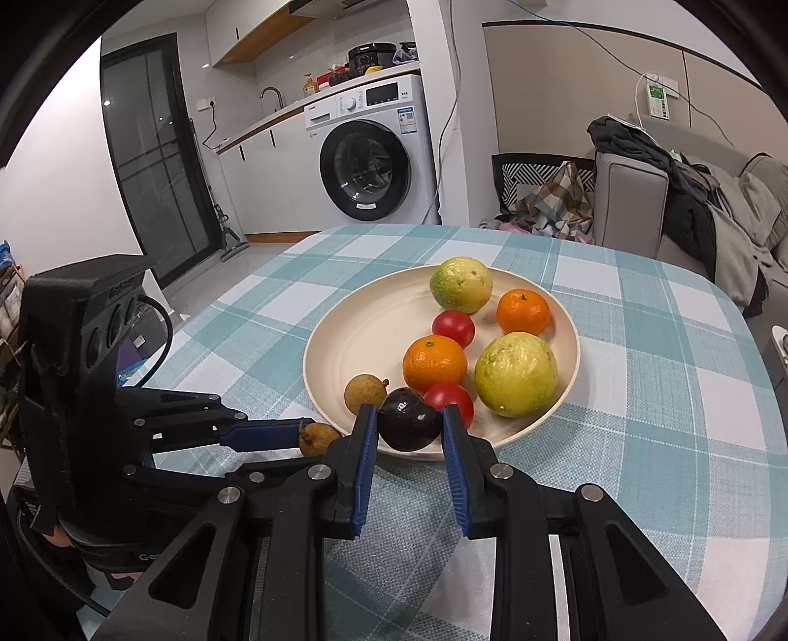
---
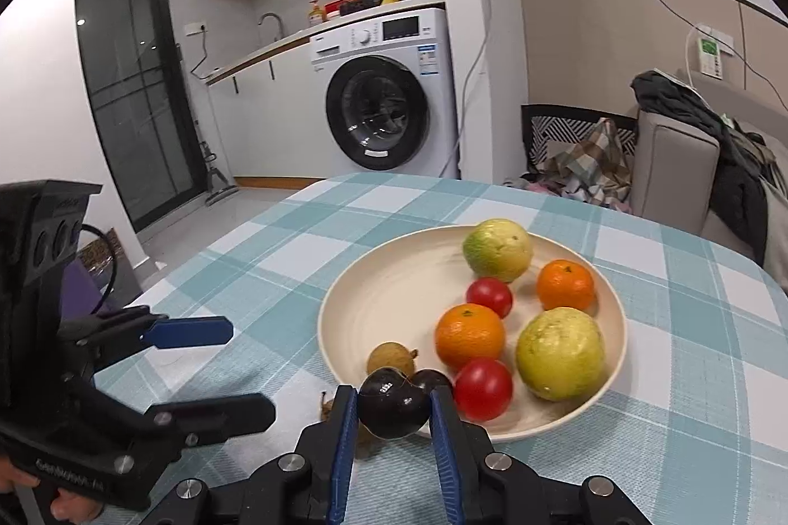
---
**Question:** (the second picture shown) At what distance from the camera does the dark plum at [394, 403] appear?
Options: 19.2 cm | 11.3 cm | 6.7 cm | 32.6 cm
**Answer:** 11.3 cm

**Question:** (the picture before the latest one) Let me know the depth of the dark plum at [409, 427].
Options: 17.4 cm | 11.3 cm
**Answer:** 11.3 cm

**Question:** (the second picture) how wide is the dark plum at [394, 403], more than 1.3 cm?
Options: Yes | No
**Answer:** Yes

